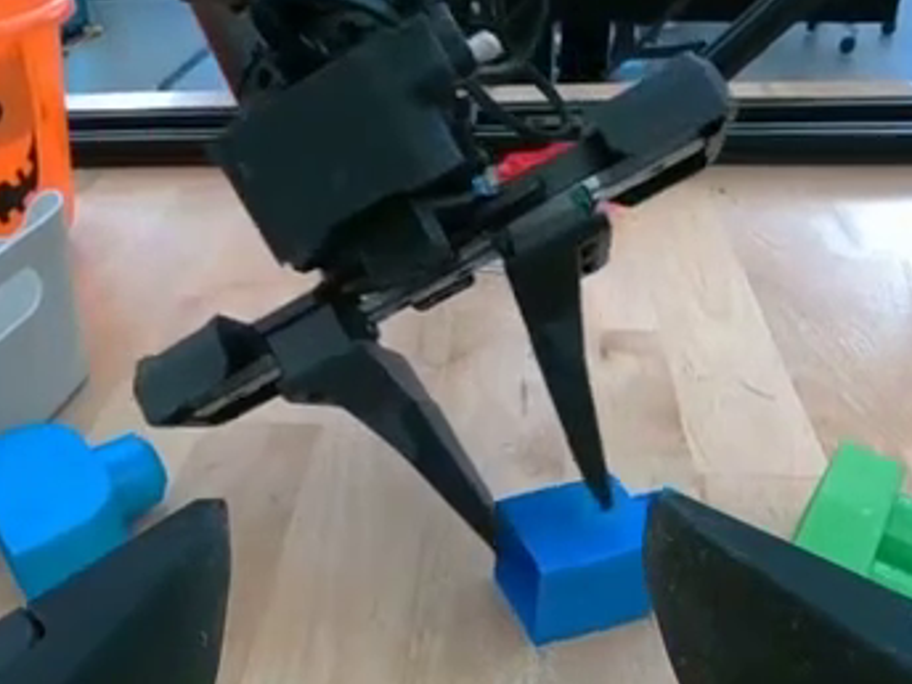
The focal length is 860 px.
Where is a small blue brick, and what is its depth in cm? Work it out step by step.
Pixel: (581, 563)
Edge pixels: (571, 483), (571, 637)
Size in the image = 637 - 483 = 154 px
Physical size ≈ 4.4 cm
Depth = focal length * physical size / size in the image = 860 * 4.4 / 154 = 24.6 cm
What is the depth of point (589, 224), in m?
0.225
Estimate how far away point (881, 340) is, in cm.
36.5
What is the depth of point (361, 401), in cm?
24.1
